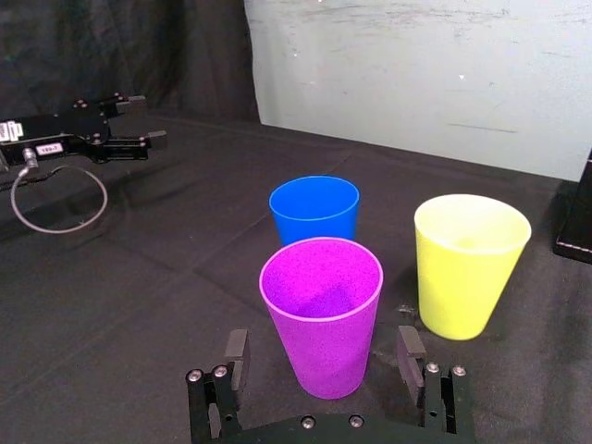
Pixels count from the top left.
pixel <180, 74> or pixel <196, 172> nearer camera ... Pixel <196, 172>
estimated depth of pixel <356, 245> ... 0.204 m
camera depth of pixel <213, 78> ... 0.892 m
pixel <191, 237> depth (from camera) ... 0.379 m
